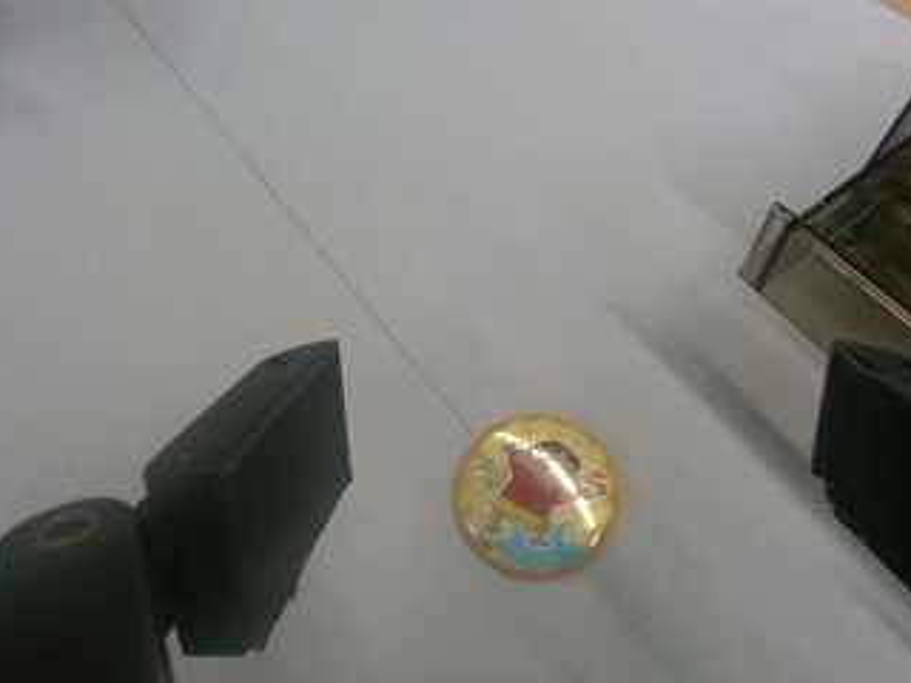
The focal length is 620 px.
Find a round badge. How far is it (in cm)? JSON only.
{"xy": [536, 485], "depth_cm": 16.5}
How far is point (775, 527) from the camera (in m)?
0.17
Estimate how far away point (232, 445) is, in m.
0.07
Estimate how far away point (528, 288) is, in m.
0.20
